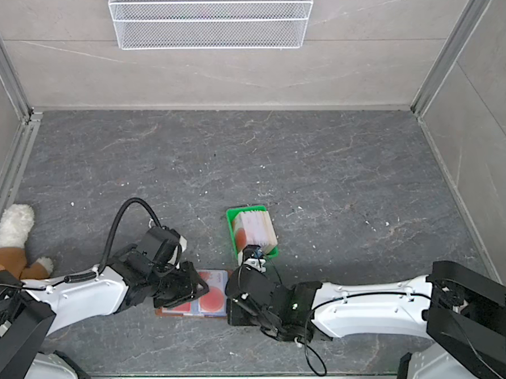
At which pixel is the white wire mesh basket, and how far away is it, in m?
(143, 18), 0.956 m
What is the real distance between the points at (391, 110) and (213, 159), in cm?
58.1
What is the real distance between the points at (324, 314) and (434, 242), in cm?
52.9
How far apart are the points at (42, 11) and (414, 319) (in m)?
0.993
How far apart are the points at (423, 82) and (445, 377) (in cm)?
87.6
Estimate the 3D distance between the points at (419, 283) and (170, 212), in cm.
61.6
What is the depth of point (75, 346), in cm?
81.9
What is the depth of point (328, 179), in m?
1.077
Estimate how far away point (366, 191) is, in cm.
105.3
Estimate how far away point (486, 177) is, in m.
0.995
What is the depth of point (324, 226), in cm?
99.0
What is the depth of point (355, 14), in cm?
103.1
